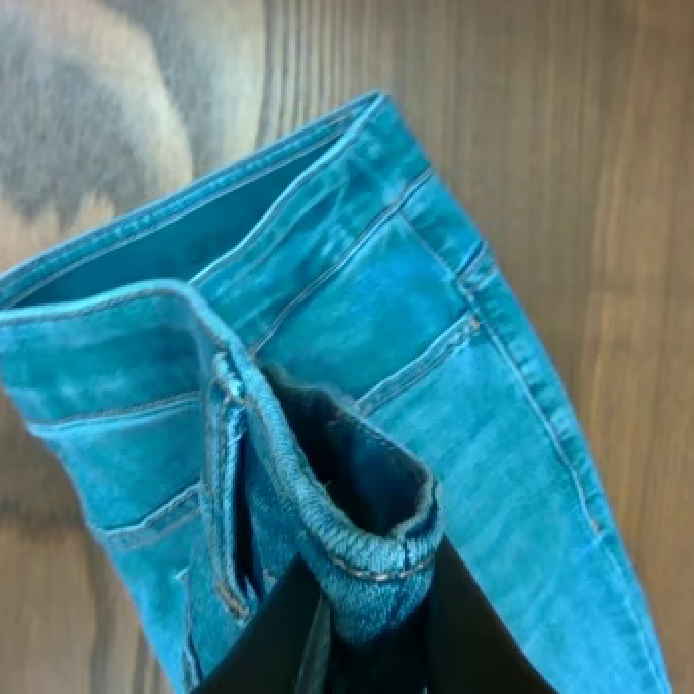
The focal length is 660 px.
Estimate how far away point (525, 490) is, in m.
0.324
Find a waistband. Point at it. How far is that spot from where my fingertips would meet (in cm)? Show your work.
Where the fingertips would meet: pixel (377, 564), depth ~ 9.5 cm
Waistband: pixel (102, 353), depth ~ 23.9 cm
Ahead = object depth - fingertip depth = 23.9 - 9.5 = 14.4 cm
Right of the fingertips ~ -10.2 cm
Down from the fingertips ~ -2.6 cm
Distance = sqrt(ahead**2 + right**2 + down**2) = sqrt(14.4**2 + (-10.2)**2 + (-2.6)**2) = 17.8 cm
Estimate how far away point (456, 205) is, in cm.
29.1
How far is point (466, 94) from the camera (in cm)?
29.5
